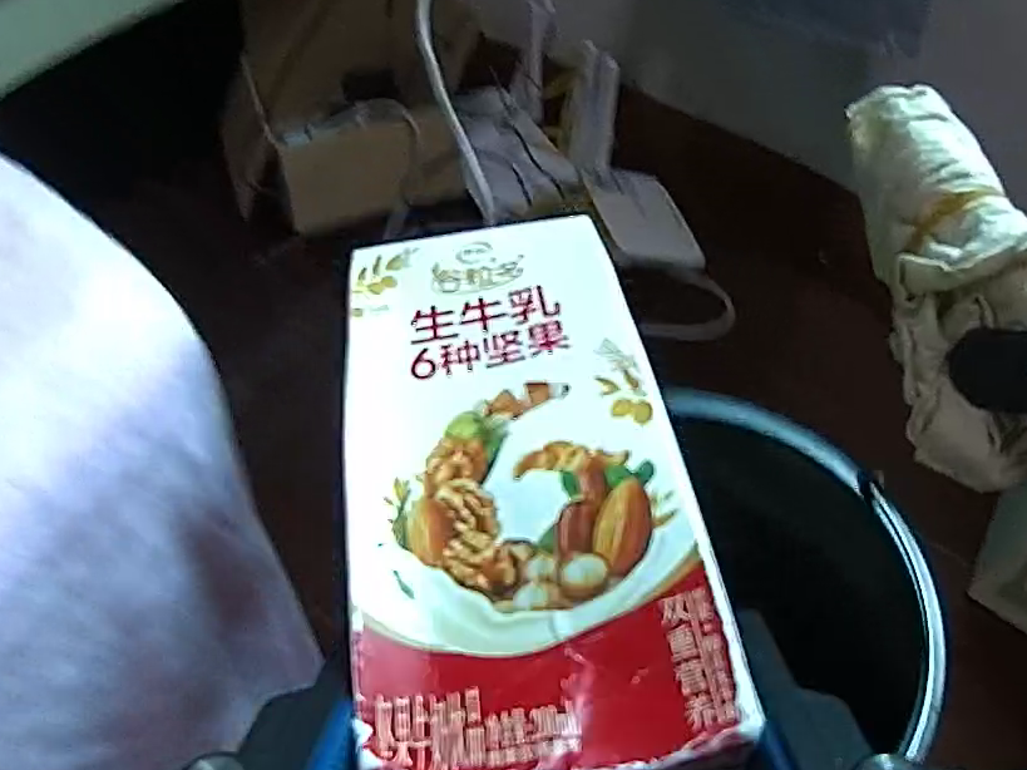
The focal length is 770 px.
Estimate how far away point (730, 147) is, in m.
0.86
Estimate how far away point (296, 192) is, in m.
0.74
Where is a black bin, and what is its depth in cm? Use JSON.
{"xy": [838, 569], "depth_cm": 38.5}
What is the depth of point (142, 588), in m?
0.15
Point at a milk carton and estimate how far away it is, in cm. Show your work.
Pixel: (524, 507)
Endpoints: (346, 553), (695, 502)
Apparent size = √((695 − 346)² + (553 − 502)²) = 353 px
Actual size ≈ 4.9 cm
Depth = focal length × actual size ÷ apparent size = 770 × 4.9 ÷ 353 = 10.7 cm
